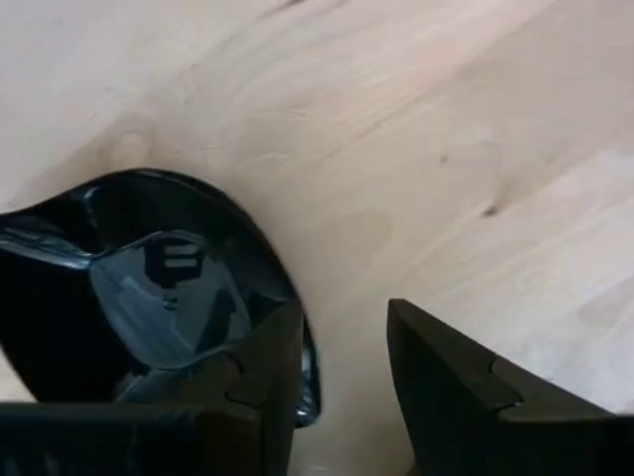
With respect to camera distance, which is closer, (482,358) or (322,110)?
(482,358)

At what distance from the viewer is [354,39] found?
132 millimetres

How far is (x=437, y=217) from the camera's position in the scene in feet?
0.48

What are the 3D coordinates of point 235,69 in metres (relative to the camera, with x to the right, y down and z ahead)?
(-0.025, -0.051, 0.130)

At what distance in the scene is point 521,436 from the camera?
0.180 feet

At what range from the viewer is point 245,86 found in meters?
0.13

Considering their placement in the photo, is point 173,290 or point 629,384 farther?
point 629,384

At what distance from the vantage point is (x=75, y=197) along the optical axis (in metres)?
0.12

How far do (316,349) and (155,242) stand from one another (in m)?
0.07

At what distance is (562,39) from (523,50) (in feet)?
0.04

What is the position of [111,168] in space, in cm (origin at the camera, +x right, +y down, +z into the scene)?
(-6.5, -2.2, 13.2)

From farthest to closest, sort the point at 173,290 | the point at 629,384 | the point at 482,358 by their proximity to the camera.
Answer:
1. the point at 629,384
2. the point at 173,290
3. the point at 482,358

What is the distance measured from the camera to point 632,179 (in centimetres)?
15.3

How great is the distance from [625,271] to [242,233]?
0.14 m

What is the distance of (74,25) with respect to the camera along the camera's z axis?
0.12 meters

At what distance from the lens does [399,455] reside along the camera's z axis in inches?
6.64

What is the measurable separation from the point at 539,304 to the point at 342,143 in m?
0.09

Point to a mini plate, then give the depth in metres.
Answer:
(116, 311), 0.126 metres
